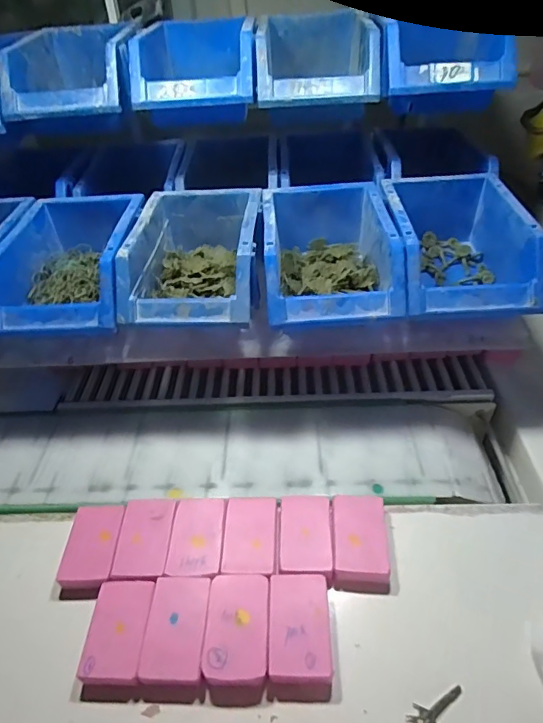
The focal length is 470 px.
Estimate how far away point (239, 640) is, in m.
0.343
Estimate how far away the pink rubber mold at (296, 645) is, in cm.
35.3
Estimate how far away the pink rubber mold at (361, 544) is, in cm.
39.9
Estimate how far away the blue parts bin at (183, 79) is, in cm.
52.3
